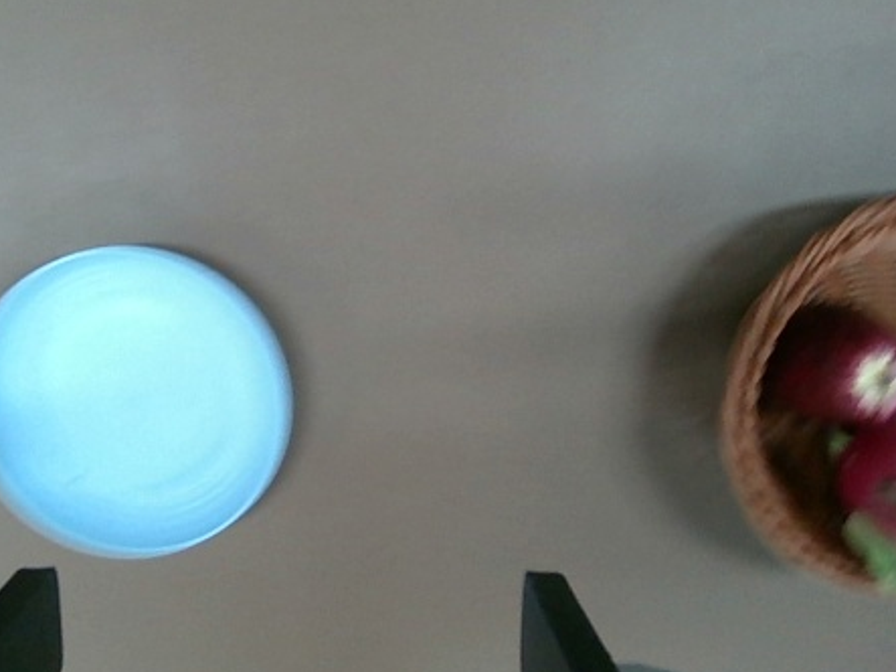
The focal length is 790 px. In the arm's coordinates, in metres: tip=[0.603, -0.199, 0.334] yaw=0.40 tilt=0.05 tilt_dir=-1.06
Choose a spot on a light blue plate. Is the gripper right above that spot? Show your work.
Light blue plate: pixel (128, 393)
Where the gripper would land: (321, 341)
Error right in the picture ≈ -0.126 m
Error up in the picture ≈ -0.031 m
Picture right, in the arm's axes = (cos(yaw), sin(yaw)) = (cos(0.40), sin(0.40)) = (0.921, 0.389)
Picture up, in the arm's axes = (-sin(yaw), cos(yaw)) = (-0.389, 0.921)
Move = error right × picture right + error up × picture up = -0.126 × (0.921, 0.389) + (-0.031) × (-0.389, 0.921) = (-0.104, -0.078) m
New position = tip + move = (0.603, -0.199) + (-0.104, -0.078) = (0.499, -0.277) m
Distance to move = √((-0.104)² + (-0.078)²) = 0.130 m
Lined up (within 0.02 m)? 0.130 ≥ 0.02, so no
